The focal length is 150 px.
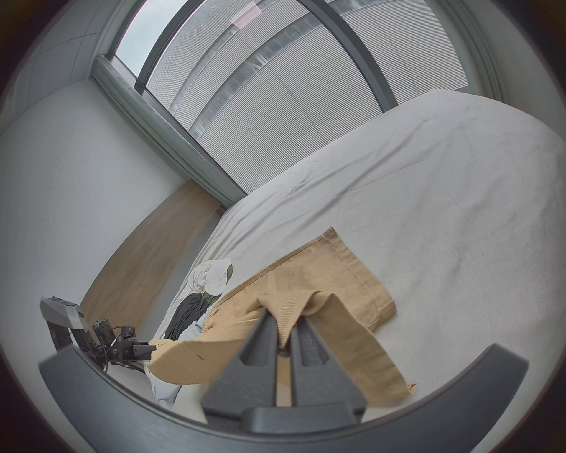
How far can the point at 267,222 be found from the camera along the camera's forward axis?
625 millimetres

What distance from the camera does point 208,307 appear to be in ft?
1.60

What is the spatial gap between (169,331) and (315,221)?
72.2cm

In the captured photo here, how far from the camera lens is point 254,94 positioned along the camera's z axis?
33.84 inches

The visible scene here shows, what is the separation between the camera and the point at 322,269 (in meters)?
0.30

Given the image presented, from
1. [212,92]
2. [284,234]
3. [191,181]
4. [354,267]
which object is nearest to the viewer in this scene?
[354,267]

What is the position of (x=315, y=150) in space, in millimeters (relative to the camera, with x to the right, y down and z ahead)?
(248, -570, 1052)

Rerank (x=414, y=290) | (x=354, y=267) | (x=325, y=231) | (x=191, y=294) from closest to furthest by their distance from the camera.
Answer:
(x=414, y=290)
(x=354, y=267)
(x=325, y=231)
(x=191, y=294)

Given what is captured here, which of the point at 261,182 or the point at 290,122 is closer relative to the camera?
the point at 290,122

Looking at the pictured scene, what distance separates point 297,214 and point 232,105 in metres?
1.05

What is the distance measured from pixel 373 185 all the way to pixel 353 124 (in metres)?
0.83

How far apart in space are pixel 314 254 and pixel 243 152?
1.14m

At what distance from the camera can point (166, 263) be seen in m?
0.88

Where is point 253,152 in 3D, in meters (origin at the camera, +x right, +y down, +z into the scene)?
(-0.236, -0.607, 1.160)

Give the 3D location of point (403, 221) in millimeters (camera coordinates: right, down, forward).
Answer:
(226, -10, 238)

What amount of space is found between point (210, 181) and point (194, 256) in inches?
25.97

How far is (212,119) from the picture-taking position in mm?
1020

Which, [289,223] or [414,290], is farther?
[289,223]

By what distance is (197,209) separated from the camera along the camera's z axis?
1231 millimetres

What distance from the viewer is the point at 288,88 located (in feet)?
2.65

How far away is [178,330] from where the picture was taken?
0.43 meters

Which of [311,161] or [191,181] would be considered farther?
[191,181]

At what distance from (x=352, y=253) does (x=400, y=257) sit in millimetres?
89
